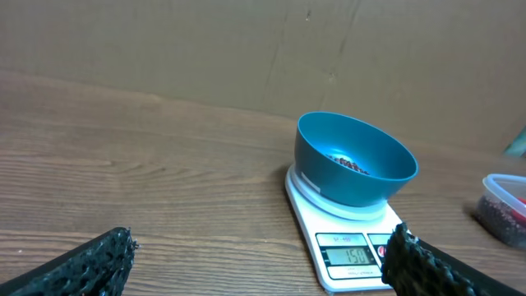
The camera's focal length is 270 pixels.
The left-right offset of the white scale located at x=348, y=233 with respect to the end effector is 4.0 inches right.
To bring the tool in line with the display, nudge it right.
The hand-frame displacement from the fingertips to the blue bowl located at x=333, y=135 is 4.5 inches right, 4.0 inches down and 13.2 inches forward.
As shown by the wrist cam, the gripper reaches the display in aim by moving down.
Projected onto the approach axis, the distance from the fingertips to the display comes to 5.8 inches.
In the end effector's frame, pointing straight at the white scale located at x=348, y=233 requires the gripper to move down.
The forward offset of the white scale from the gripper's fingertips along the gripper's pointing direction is 6.9 inches.
